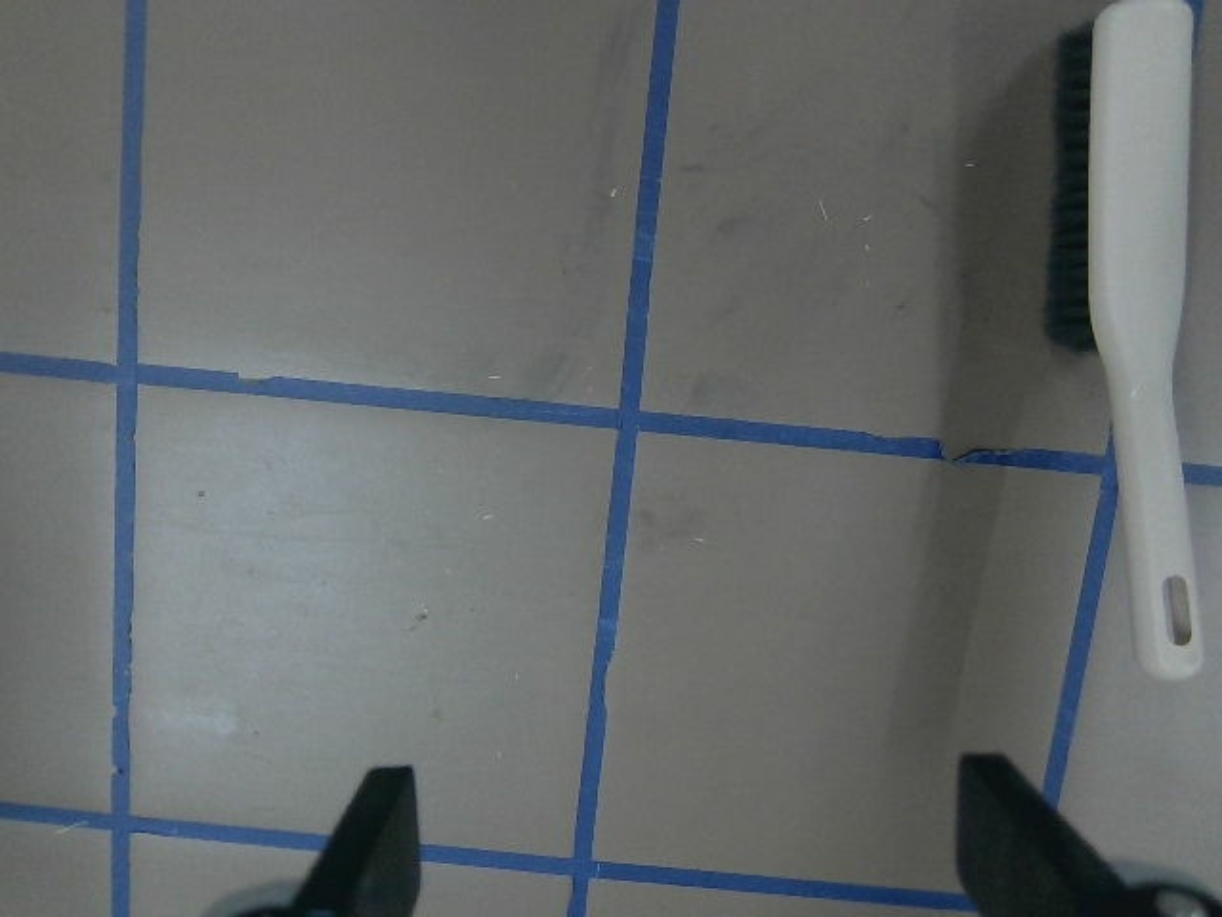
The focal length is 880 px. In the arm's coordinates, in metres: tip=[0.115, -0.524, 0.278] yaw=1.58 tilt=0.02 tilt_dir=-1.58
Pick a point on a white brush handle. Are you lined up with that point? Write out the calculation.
White brush handle: pixel (1142, 37)
Where the gripper would land: (651, 523)
Offset right in the image ≈ 0.200 m
Offset up in the image ≈ 0.205 m
Image right, in the arm's axes = (cos(yaw), sin(yaw)) = (cos(1.58), sin(1.58)) = (-0.009, 1.000)
Image up, in the arm's axes = (-sin(yaw), cos(yaw)) = (-1.000, -0.009)
Move = offset right × image right + offset up × image up = 0.200 × (-0.009, 1.000) + 0.205 × (-1.000, -0.009) = (-0.207, 0.198) m
New position = tip + move = (0.115, -0.524) + (-0.207, 0.198) = (-0.092, -0.326) m
Distance to move = √((-0.207)² + 0.198²) = 0.286 m
Lined up (within 0.02 m)? 0.286 ≥ 0.02, so no
